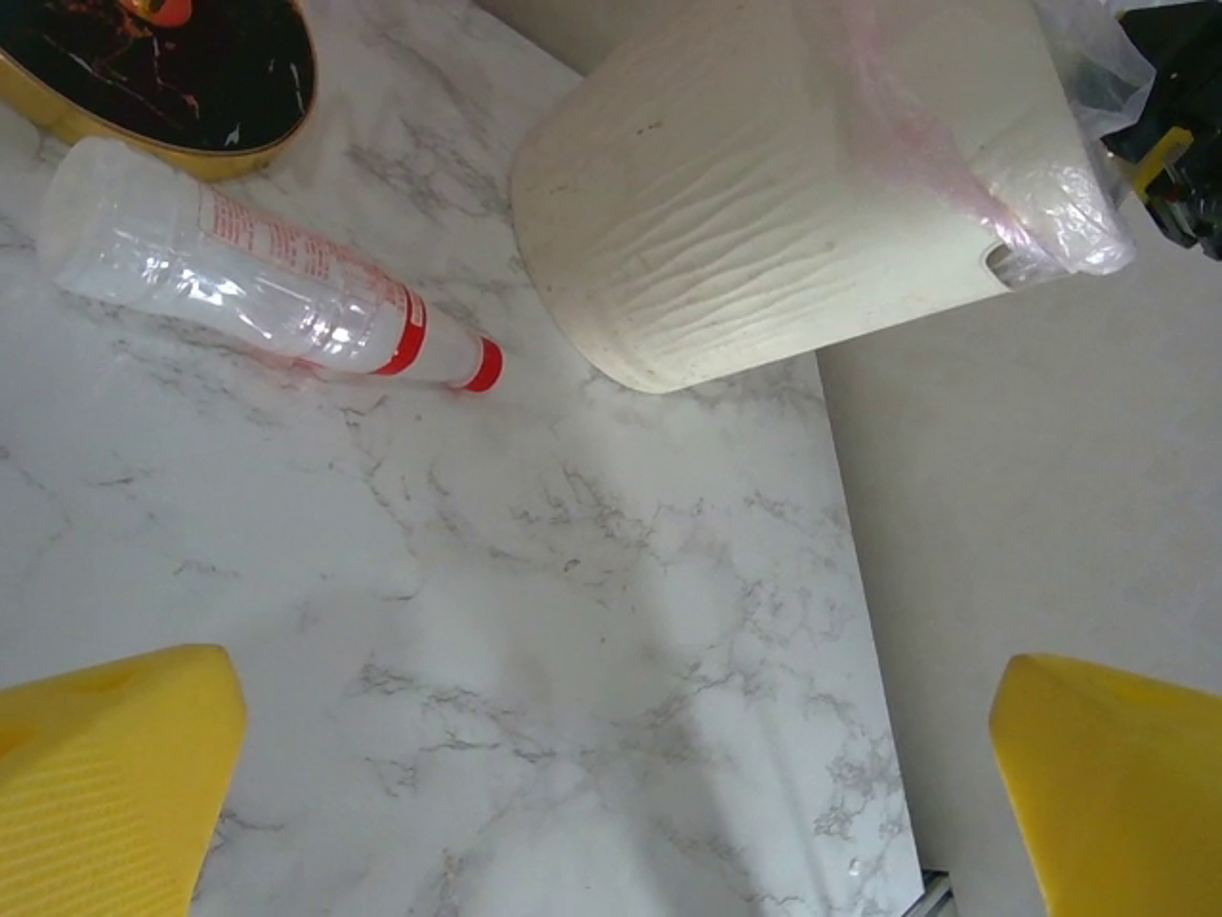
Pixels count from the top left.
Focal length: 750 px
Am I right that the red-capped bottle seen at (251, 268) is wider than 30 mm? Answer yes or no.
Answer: Yes
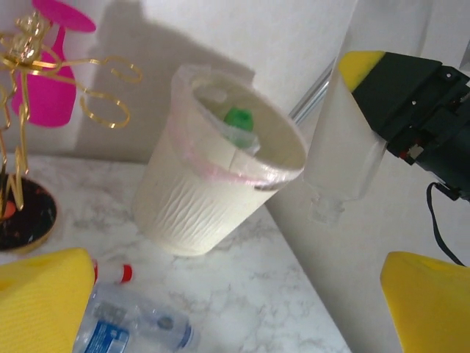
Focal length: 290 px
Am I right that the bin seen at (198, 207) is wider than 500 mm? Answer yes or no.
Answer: No
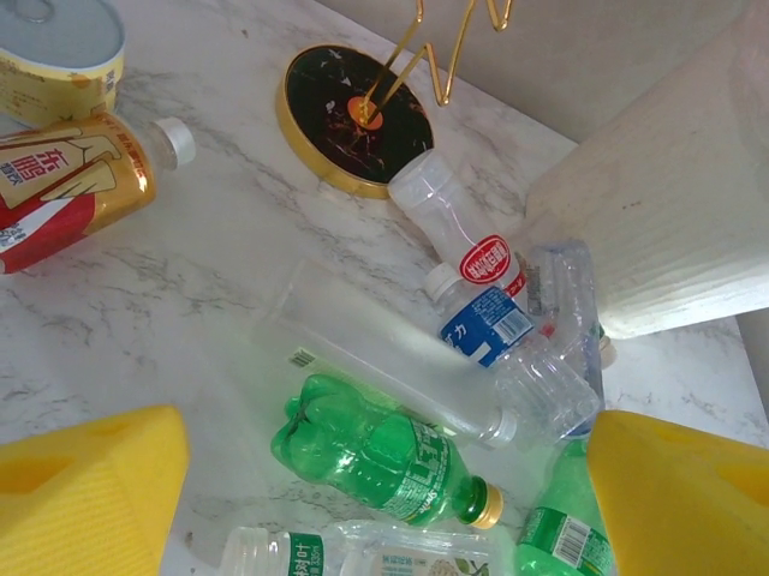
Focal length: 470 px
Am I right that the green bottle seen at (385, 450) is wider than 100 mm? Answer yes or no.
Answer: No
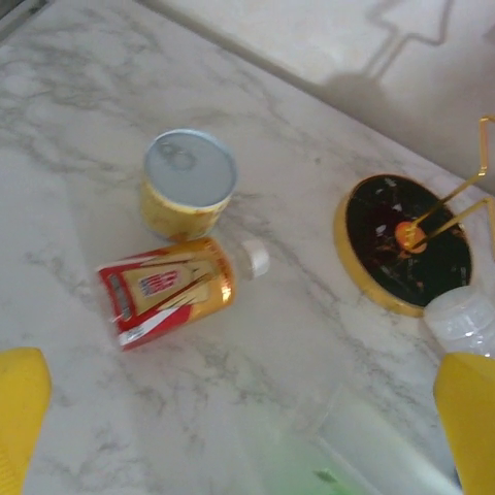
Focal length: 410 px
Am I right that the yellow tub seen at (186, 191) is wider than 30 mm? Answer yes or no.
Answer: Yes
